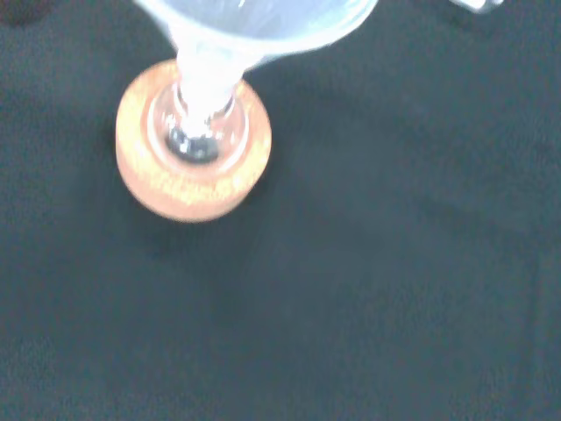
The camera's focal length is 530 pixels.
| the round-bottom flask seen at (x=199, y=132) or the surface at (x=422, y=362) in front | the round-bottom flask seen at (x=199, y=132) |
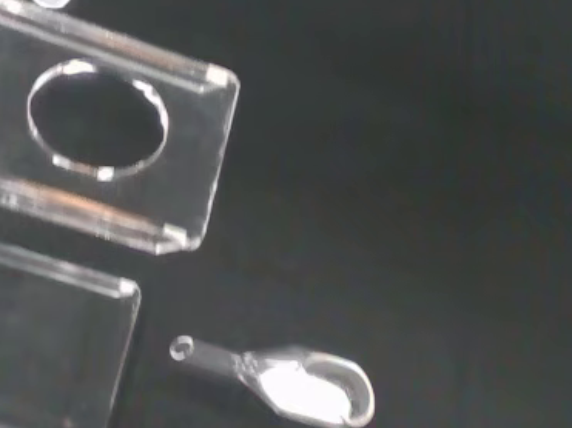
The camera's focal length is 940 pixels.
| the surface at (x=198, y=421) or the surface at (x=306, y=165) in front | the surface at (x=198, y=421) |
